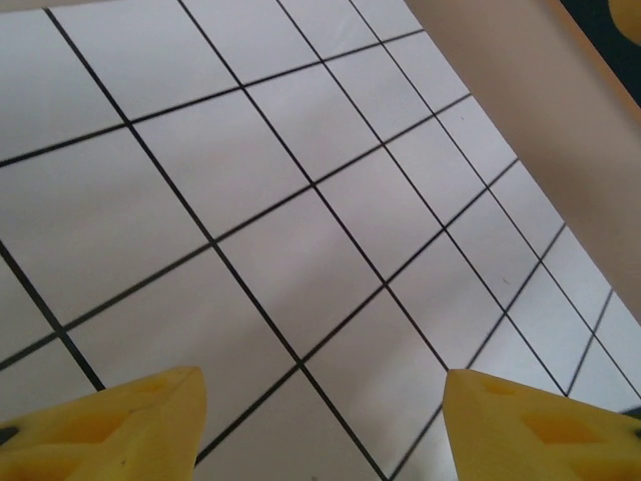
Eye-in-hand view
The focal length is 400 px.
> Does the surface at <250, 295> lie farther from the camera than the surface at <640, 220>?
Nope.
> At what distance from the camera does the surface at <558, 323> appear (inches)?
I'd say 16.3 in.
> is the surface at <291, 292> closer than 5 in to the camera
Nope.
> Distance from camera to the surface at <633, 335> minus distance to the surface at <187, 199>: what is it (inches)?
by 8.1 in
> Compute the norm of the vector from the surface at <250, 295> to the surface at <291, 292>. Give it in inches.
I'd say 1.2 in.
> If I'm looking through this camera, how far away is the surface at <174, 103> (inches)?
Roughly 11.4 in.
